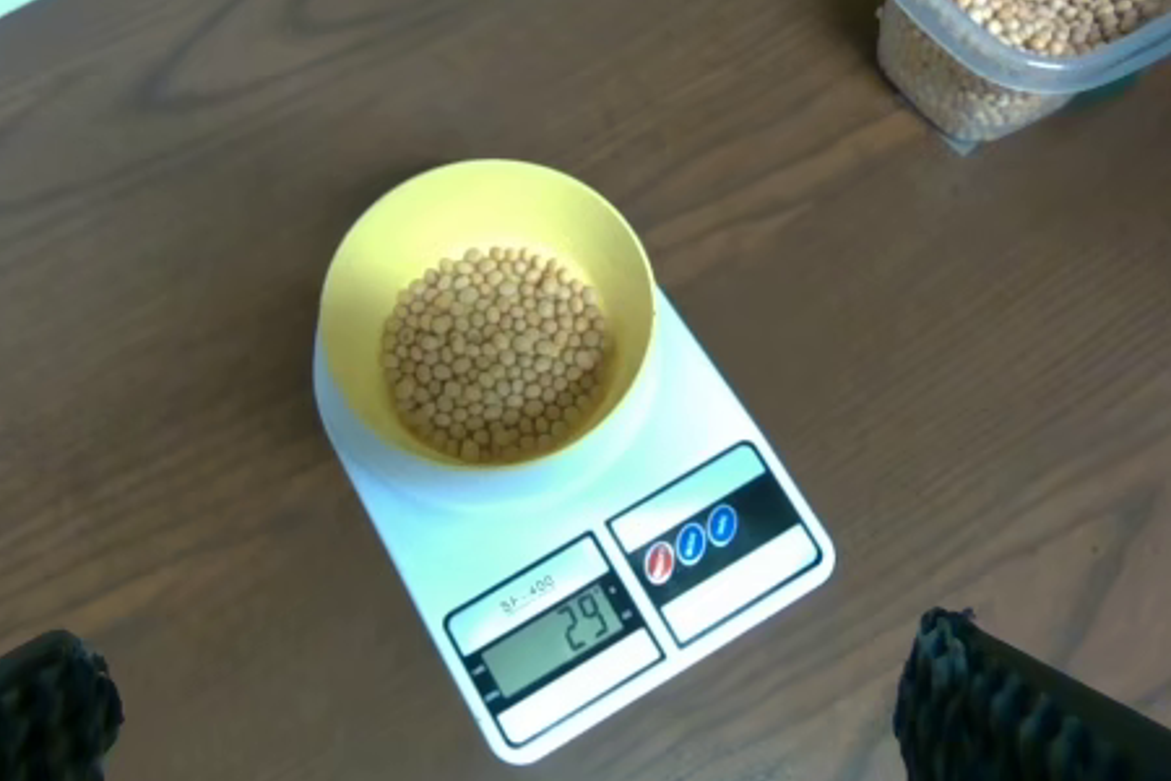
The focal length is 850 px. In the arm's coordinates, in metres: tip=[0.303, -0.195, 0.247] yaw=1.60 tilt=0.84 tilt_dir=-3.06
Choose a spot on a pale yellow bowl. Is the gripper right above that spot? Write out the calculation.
Pale yellow bowl: pixel (485, 204)
Where the gripper would land: (540, 708)
Gap right in the image ~ -0.020 m
Gap up in the image ~ 0.185 m
Image right, in the arm's axes = (cos(yaw), sin(yaw)) = (cos(1.60), sin(1.60)) = (-0.029, 1.000)
Image up, in the arm's axes = (-sin(yaw), cos(yaw)) = (-1.000, -0.029)
Move = gap right * image right + gap up * image up = -0.020 * (-0.029, 1.000) + 0.185 * (-1.000, -0.029) = (-0.184, -0.025) m
Goal = tip + move = (0.303, -0.195) + (-0.184, -0.025) = (0.119, -0.220) m
Distance to move = sqrt((-0.184)**2 + (-0.025)**2) = 0.186 m
Lined up (within 0.02 m)? 0.186 >= 0.02, so no
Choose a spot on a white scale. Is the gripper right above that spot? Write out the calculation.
White scale: pixel (594, 581)
Where the gripper would land: (540, 708)
Gap right in the image ~ 0.021 m
Gap up in the image ~ 0.046 m
Image right, in the arm's axes = (cos(yaw), sin(yaw)) = (cos(1.60), sin(1.60)) = (-0.029, 1.000)
Image up, in the arm's axes = (-sin(yaw), cos(yaw)) = (-1.000, -0.029)
Move = gap right * image right + gap up * image up = 0.021 * (-0.029, 1.000) + 0.046 * (-1.000, -0.029) = (-0.047, 0.020) m
Goal = tip + move = (0.303, -0.195) + (-0.047, 0.020) = (0.256, -0.175) m
Distance to move = sqrt((-0.047)**2 + 0.020**2) = 0.051 m
Lined up (within 0.02 m)? 0.051 >= 0.02, so no
